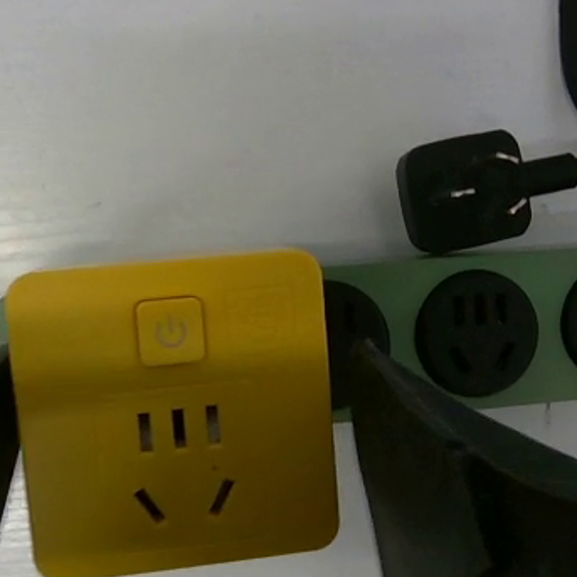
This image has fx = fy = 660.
1. If the black plug stays put and the yellow socket adapter is nudged so they touch, which way is the yellow socket adapter nudged, left or right, as the camera sees it?
(1) right (2) left
(1) right
2. Suppose a person claims the yellow socket adapter is farther from the lens than the green power strip. Is that person right or wrong?
(1) right (2) wrong
(2) wrong
3. If the screen darkens row by row starting at the top, which of the green power strip or the black plug goes dark first?
(1) the green power strip (2) the black plug
(2) the black plug
4. Is 'go right' good advice for getting the gripper to the black plug, judging by the camera view?
(1) no (2) yes
(2) yes
5. If a grayscale depth render shows close things white and distant things black, which would be blacker, the yellow socket adapter or the black plug?
(1) the black plug (2) the yellow socket adapter
(1) the black plug
6. If a sideways scanning beam hits the yellow socket adapter after the green power strip, is it travelling toward the right or left?
(1) right (2) left
(2) left
